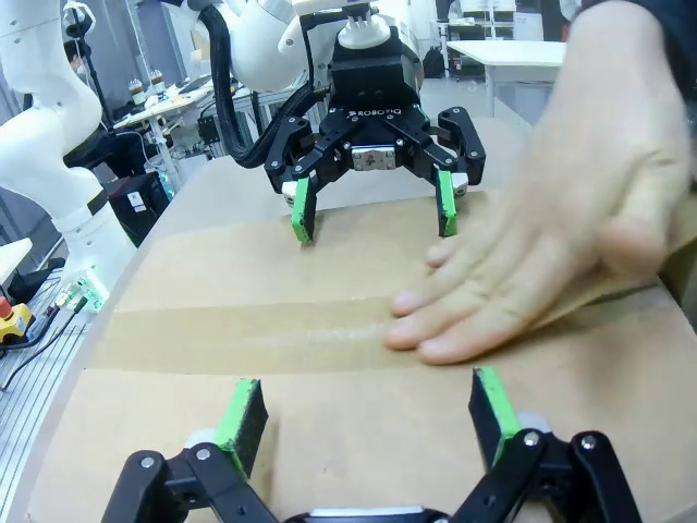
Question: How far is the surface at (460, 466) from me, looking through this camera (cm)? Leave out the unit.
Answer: 12.1

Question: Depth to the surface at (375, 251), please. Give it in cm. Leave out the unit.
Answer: 23.9

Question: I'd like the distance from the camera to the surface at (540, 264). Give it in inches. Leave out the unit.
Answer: 5.9

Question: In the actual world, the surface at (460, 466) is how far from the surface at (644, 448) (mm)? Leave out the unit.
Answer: 73

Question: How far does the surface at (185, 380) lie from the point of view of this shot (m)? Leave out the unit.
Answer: 0.176

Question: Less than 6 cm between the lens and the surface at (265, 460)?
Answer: no

